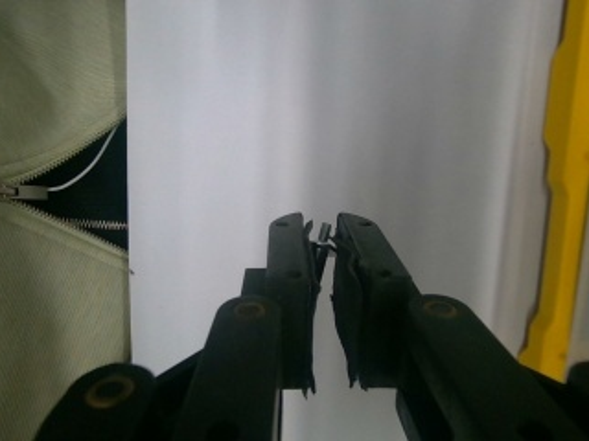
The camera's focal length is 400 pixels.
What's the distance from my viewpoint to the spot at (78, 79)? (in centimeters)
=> It's 27.2 cm away.
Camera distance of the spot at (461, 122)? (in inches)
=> Its depth is about 9.6 in.
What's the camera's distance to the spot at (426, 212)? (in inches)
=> Looks like 9.9 in.
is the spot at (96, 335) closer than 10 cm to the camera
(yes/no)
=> No
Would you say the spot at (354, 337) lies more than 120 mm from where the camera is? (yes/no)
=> No
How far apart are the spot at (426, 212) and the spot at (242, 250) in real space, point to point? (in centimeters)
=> ~11.7 cm
